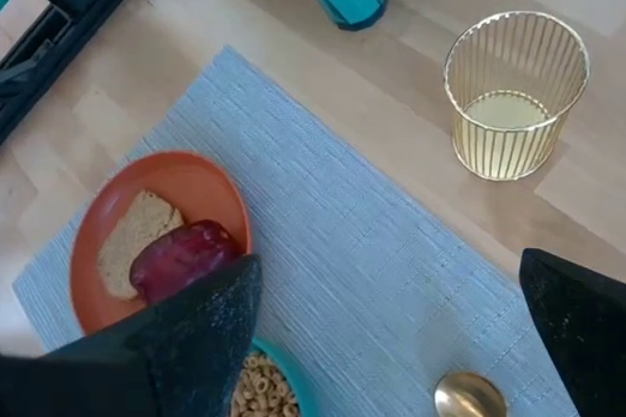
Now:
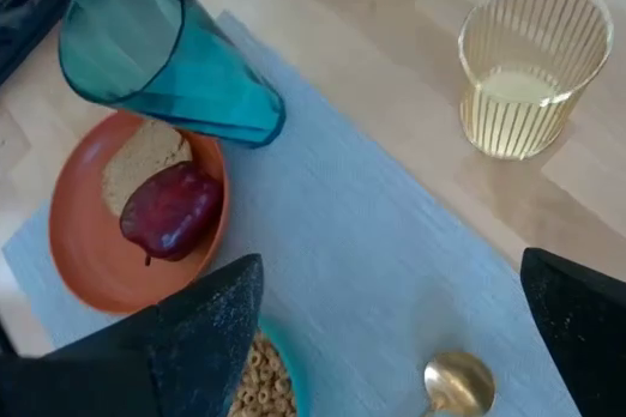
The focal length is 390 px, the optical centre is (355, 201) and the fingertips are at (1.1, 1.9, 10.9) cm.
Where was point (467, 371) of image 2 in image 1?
[477, 392]
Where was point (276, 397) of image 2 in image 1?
out of view
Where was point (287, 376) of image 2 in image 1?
[294, 401]
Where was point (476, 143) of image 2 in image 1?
[470, 166]
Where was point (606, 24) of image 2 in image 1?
[582, 50]
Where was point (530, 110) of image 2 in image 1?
[518, 134]
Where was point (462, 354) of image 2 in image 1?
[471, 375]
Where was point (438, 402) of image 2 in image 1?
out of view
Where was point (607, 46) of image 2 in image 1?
[585, 70]
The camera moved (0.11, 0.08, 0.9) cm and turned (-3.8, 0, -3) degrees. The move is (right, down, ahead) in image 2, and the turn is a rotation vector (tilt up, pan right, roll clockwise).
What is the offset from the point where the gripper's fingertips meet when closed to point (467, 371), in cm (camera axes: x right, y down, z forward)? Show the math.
In image 1: (477, 392)
Lens distortion: small
Corrected for the turn = (477, 392) rotated by (3.8, 0, 3) degrees = (464, 367)
Shift in y = 367 - 371 = -4 px, too small to triangulate
Depth by eye ≈ 26.4 cm
Right of the camera = (x - centre x) * depth / focal length = (467 - 355) * 26.4 / 390 = 7.6 cm
Down from the camera = (y - centre y) * depth / focal length = (371 - 201) * 26.4 / 390 = 11.5 cm
Offset = (right, down, depth) - fingertips = (7.6, 11.5, 26.4) - (1.1, 1.9, 10.9) = (6.5, 9.6, 15.5) cm
Would closing now pinch that exact spot? no
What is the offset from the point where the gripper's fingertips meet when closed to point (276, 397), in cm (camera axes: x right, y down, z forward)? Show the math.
In image 1: out of view, so can't triangulate
Depth by eye ≈ 27.4 cm
Right of the camera = (x - centre x) * depth / focal length = (276 - 355) * 27.4 / 390 = -5.6 cm
Down from the camera = (y - centre y) * depth / focal length = (397 - 201) * 27.4 / 390 = 13.8 cm
Offset = (right, down, depth) - fingertips = (-5.6, 13.8, 27.4) - (1.1, 1.9, 10.9) = (-6.7, 11.9, 16.5) cm
Would closing now pinch that exact spot? no
